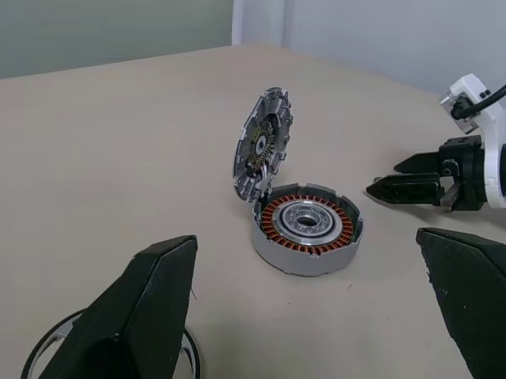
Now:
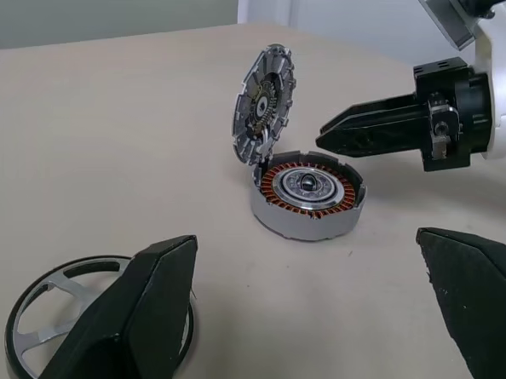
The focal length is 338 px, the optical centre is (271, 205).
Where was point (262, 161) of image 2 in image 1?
[262, 196]
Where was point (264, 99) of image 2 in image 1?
[263, 138]
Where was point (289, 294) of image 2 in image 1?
[291, 332]
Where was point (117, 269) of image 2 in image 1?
hidden
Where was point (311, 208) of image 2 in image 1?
[310, 243]
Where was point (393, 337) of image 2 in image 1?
[394, 375]
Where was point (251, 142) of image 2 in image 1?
[251, 180]
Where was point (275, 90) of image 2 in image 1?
[273, 128]
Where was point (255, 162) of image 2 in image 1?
[255, 197]
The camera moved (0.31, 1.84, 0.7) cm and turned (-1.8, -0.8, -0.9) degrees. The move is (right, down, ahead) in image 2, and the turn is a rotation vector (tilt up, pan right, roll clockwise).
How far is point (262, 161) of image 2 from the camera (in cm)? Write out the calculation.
In image 1: (262, 196)
Lens distortion: small
Without the rotation = (262, 196) rotated by (1.8, 0.8, 0.9) degrees = (267, 185)
Disparity in y = 185 - 161 = 24 px
Pixels from centre = 185 - 205 = -20 px
Depth = (focal length * move down - pixels from centre * move ahead) / disparity = (338 * 1.84 - (-20) * 0.7) / 24 = (621.92 - (-14)) / 24 = 635.92 / 24 = 26.5 cm
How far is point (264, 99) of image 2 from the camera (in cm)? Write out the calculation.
In image 1: (263, 138)
Lens distortion: small
Without the rotation = (263, 138) rotated by (1.8, 0.8, 0.9) degrees = (269, 127)
Disparity in y = 127 - 99 = 28 px
Pixels from centre = 127 - 205 = -78 px
Depth = (focal length * move down - pixels from centre * move ahead) / disparity = (338 * 1.84 - (-78) * 0.7) / 28 = (621.92 - (-54.6)) / 28 = 676.52 / 28 = 24.2 cm
